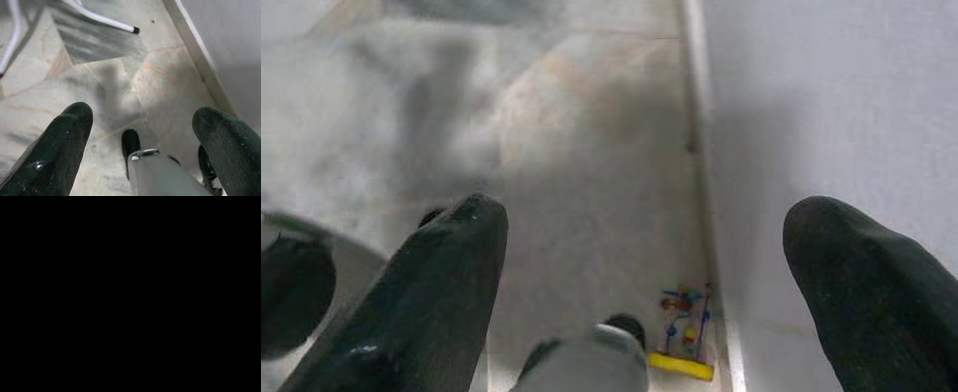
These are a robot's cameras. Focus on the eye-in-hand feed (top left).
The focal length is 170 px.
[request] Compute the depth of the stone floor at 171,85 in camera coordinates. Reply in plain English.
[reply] Maybe 0.696 m.
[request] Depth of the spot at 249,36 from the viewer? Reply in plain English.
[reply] It's about 0.464 m away.
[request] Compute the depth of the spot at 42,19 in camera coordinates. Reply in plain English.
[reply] It's 0.717 m away.
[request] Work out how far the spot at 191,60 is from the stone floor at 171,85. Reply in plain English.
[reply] Looks like 0.152 m.
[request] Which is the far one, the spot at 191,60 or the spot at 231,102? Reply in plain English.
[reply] The spot at 191,60, it's more distant.
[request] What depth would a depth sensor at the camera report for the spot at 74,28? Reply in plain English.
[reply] About 0.720 m.
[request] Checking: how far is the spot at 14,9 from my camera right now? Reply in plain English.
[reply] The camera is 0.511 m from the spot at 14,9.
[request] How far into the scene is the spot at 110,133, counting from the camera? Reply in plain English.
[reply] Depth: 0.645 m.
